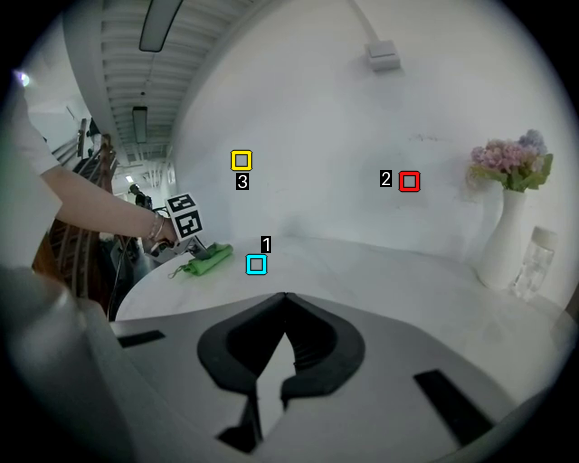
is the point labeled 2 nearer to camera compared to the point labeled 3 Yes.
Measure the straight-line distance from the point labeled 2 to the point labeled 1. Around 47.0 centimeters.
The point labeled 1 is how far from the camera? Around 35.8 centimeters.
